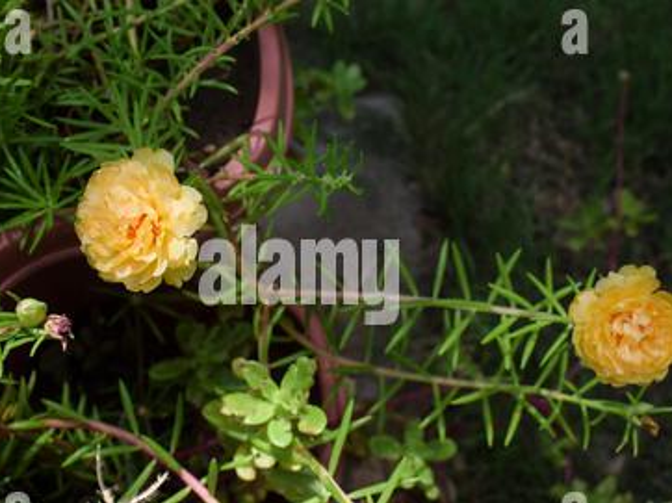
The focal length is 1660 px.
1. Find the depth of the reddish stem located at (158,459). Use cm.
57.0 cm.
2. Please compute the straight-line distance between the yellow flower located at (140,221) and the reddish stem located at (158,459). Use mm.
92 mm.
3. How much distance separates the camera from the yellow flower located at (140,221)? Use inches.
20.6 in.
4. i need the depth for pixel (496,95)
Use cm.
80.7 cm.
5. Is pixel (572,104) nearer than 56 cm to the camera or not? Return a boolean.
False
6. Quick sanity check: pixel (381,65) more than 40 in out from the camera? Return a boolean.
False
